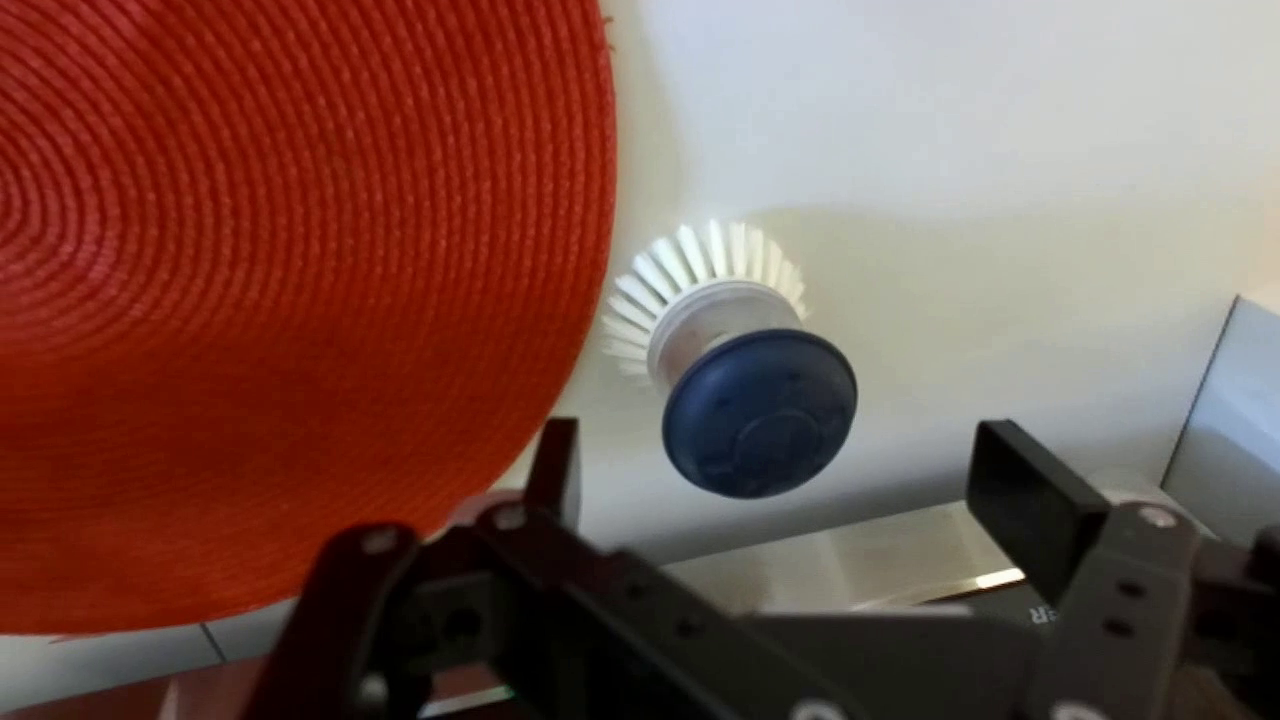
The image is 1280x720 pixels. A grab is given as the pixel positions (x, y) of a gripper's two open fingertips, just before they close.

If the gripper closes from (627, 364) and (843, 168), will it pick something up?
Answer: No

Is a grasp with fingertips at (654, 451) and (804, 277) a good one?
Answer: Yes

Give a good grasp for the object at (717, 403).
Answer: [[626, 438], [855, 313]]

